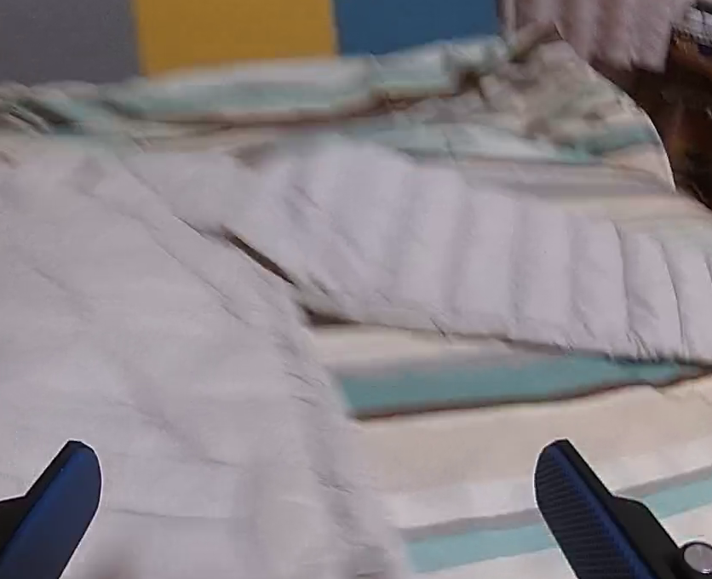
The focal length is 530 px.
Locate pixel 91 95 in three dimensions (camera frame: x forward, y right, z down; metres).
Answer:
(0.851, -0.493, -0.372)

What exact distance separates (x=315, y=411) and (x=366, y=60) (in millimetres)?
888

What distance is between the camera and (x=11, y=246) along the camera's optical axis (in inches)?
15.24

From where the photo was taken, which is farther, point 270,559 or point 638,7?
point 638,7

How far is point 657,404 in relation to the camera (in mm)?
321

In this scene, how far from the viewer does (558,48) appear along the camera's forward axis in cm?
88.3

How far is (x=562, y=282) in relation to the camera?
401 millimetres

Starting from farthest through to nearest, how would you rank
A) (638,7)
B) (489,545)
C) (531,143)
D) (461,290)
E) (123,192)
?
1. (638,7)
2. (531,143)
3. (123,192)
4. (461,290)
5. (489,545)

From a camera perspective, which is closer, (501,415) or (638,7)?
(501,415)

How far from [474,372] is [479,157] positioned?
414 millimetres

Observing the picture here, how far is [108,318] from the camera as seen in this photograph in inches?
12.63

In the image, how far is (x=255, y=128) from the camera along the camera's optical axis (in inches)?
34.81

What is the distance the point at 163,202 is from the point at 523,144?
525 millimetres

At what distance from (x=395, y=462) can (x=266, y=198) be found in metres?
0.24

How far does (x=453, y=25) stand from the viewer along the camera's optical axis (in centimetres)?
103.7

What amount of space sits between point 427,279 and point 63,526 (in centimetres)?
33.0

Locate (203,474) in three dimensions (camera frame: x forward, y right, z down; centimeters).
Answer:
(25.2, -7.8, 9.7)

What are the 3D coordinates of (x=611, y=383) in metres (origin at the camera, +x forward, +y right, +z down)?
(0.337, 0.183, 0.065)

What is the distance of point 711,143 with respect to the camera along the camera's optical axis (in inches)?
51.03

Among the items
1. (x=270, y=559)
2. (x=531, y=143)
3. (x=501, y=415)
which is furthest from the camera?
(x=531, y=143)

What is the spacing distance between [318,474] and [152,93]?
85.3 centimetres

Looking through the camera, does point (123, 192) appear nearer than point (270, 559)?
No

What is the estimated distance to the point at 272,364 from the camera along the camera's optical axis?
0.32 metres
